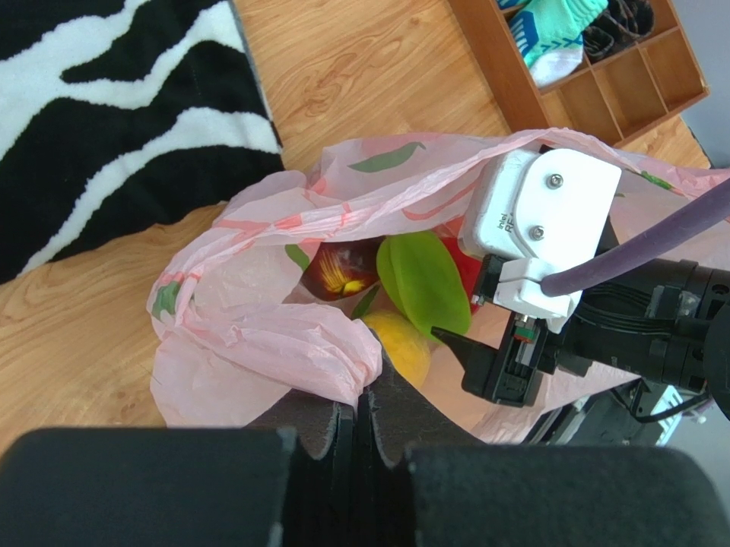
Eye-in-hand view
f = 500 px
Between the spot at pixel (131, 336) and the zebra pouch at (36, 124), the more distant from the lens is the spot at pixel (131, 336).
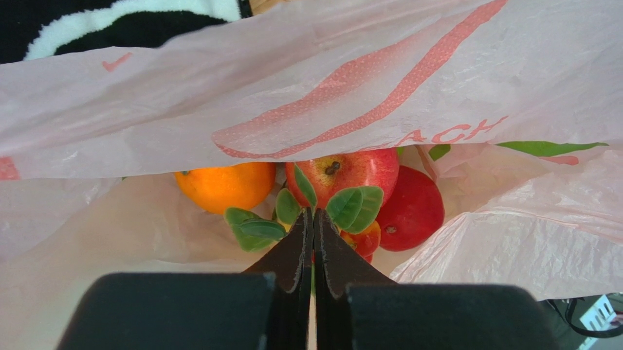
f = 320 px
Between the wide black block at (175, 310) and the spot at pixel (126, 258), the more distant from the lens is the spot at pixel (126, 258).
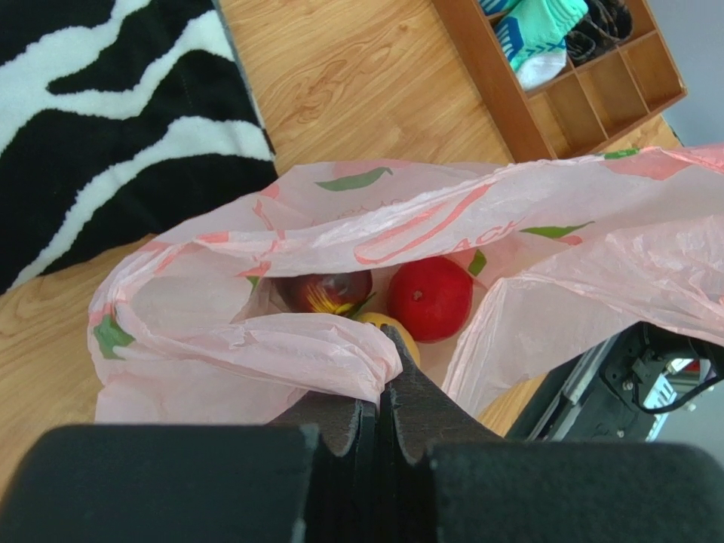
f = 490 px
Between the spot at pixel (258, 130) and the spot at pixel (465, 68), the more distant from the lens is the spot at pixel (465, 68).
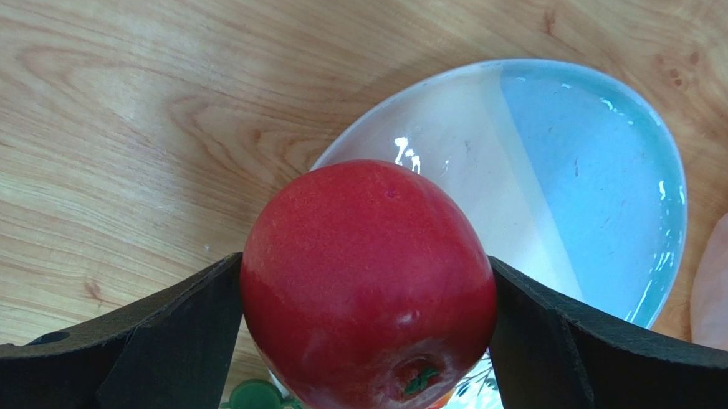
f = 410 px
Between the plate at (596, 173) and the apple at (369, 290), the more distant from the lens is the plate.
